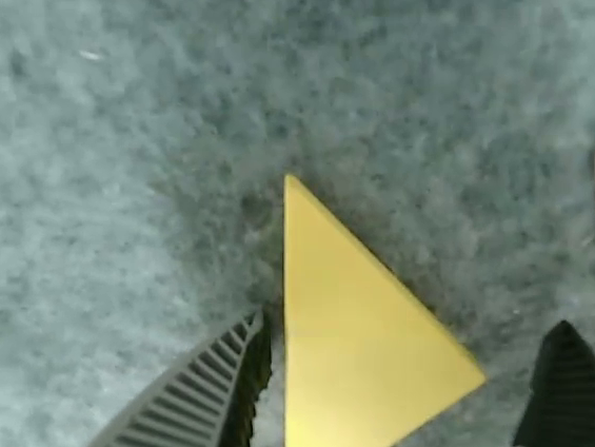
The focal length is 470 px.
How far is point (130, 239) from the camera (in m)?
0.115
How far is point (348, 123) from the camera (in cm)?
10.5
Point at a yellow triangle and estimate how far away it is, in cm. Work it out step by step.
Pixel: (375, 366)
Edge pixels: (287, 341), (454, 340)
Size in pixels = sqrt((454 - 287)^2 + (341 - 340)^2) = 167 px
Actual size: about 4.2 cm
Distance from the camera = focal length * actual size / size in pixels = 470 * 4.2 / 167 = 11.8 cm
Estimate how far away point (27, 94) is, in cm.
10.2
